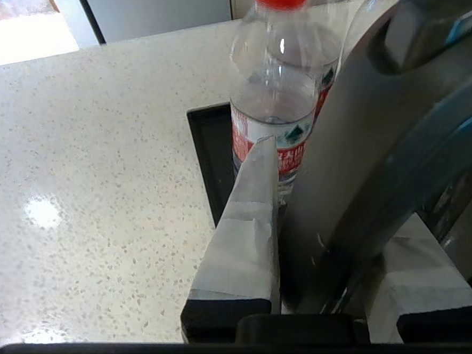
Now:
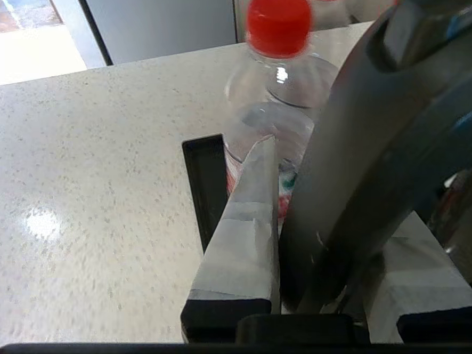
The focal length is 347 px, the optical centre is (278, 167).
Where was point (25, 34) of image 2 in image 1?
[19, 22]
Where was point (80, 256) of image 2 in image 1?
[94, 217]
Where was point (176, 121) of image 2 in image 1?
[180, 94]
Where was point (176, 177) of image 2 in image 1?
[182, 145]
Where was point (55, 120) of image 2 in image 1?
[62, 94]
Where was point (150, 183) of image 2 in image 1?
[157, 150]
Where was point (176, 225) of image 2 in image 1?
[184, 188]
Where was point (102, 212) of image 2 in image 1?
[112, 178]
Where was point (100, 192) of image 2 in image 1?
[110, 159]
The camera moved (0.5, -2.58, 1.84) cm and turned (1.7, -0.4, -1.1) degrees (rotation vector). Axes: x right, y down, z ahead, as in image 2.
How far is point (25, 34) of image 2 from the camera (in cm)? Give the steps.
In image 1: (19, 22)
Lens distortion: small
Without the rotation = (19, 22) rotated by (-1.7, 0.4, 1.1) degrees = (28, 30)
Shift in y = 30 - 34 = -4 px, too small to triangulate
Estimated depth ≈ 166.7 cm
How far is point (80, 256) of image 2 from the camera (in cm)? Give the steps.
In image 1: (94, 217)
Lens distortion: small
Without the rotation = (94, 217) rotated by (-1.7, 0.4, 1.1) degrees = (95, 224)
Shift in y = 224 - 256 = -32 px
Pixels from centre = 224 - 167 = 57 px
Depth = (focal length × move down - pixels from centre × move ahead) / shift = (347 × (-2.58) - 57 × 1.84) / (-32) = (-895.26 - 104.88) / (-32) = -1000.14 / (-32) = 31.3 cm
